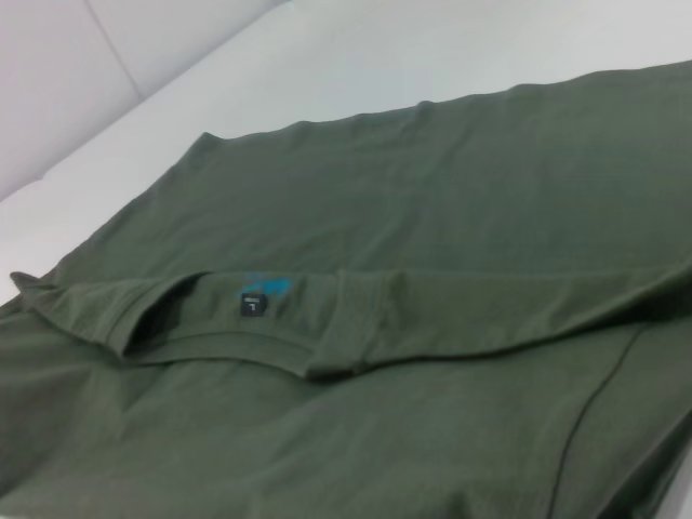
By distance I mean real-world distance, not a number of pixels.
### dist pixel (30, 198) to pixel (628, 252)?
74.1 centimeters

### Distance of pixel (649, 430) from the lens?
24.9 centimeters

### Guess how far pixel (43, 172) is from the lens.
94.0 centimeters

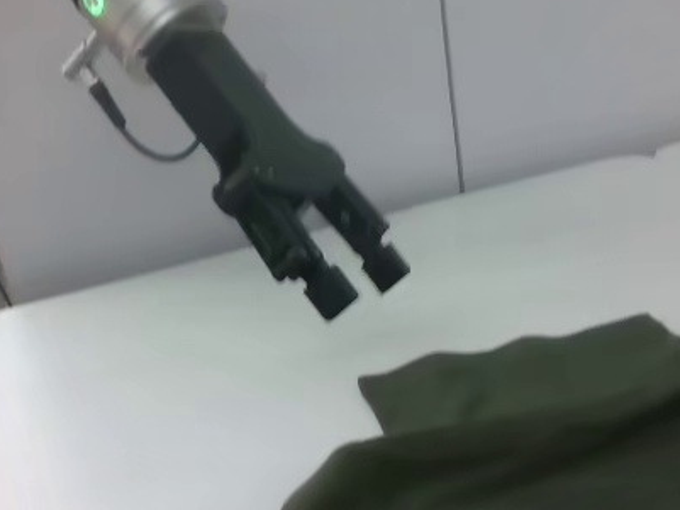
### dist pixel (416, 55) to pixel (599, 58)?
16.7 centimeters

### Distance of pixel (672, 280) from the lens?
68.2 centimeters

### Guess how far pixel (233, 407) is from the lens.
62.4 centimeters

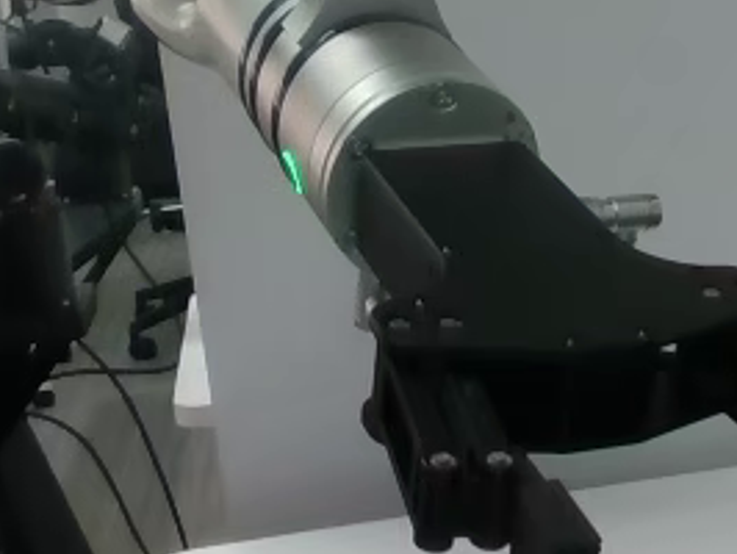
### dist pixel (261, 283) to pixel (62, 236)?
83.8 centimeters

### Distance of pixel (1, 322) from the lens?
160.4 centimeters

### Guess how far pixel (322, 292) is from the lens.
80.9 centimeters

